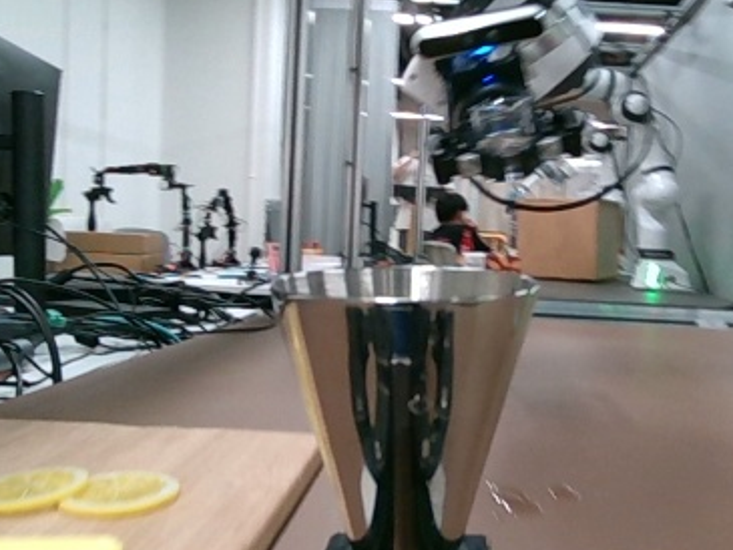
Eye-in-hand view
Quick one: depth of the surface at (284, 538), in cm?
Roughly 40.4cm.

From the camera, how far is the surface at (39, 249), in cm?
Approximately 114.6cm.

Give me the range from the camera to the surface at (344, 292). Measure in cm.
Somewhere near 14.5cm.

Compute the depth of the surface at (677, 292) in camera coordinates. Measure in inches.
The depth is 104.2in.

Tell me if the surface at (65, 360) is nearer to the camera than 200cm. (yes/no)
yes

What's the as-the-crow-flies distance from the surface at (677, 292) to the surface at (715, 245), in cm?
Close to 20.8cm.

